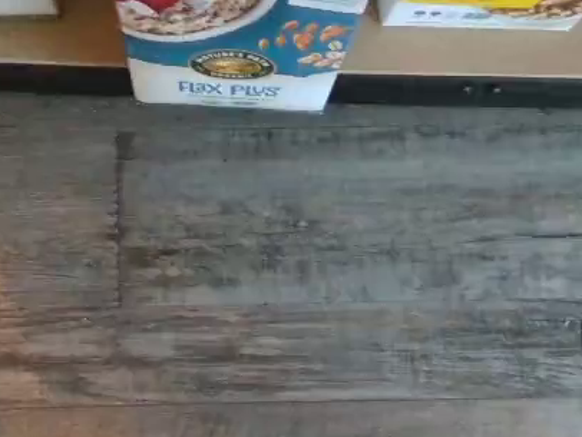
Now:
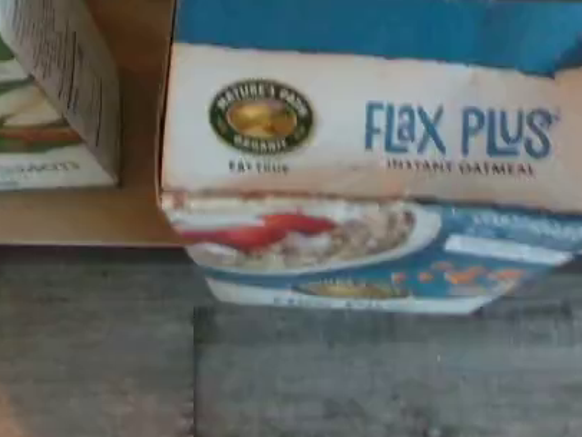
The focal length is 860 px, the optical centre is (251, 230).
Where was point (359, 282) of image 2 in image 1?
[237, 53]
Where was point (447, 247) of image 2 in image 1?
[290, 1]
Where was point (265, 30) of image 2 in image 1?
out of view
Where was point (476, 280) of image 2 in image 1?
[314, 42]
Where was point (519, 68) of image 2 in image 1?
out of view
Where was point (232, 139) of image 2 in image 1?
out of view
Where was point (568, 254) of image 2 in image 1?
[364, 2]
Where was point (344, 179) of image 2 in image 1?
out of view
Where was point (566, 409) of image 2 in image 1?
[399, 205]
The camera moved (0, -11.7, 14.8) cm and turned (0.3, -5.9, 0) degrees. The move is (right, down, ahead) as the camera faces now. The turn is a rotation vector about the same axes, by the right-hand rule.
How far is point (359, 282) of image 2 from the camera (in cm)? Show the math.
Same point in image 1: (237, 53)
Lens distortion: small
Without the rotation = (237, 53) rotated by (-0.3, 5.9, 0) degrees = (326, 57)
Parallax in y = 57 - 282 = -225 px
Pixels from centre = 57 - 230 = -173 px
Depth = (focal length * move down - pixels from centre * move ahead) / parallax = (860 * (-11.7) - (-173) * 14.8) / (-225) = (-10062 - (-2560.4)) / (-225) = -7501.6 / (-225) = 33.3 cm
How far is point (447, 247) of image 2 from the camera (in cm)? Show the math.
Same point in image 1: (290, 1)
Lens distortion: small
Without the rotation = (290, 1) rotated by (-0.3, 5.9, 0) degrees = (379, 4)
Parallax in y = 4 - 247 = -243 px
Pixels from centre = 4 - 230 = -226 px
Depth = (focal length * move down - pixels from centre * move ahead) / parallax = (860 * (-11.7) - (-226) * 14.8) / (-243) = (-10062 - (-3344.8)) / (-243) = -6717.2 / (-243) = 27.6 cm
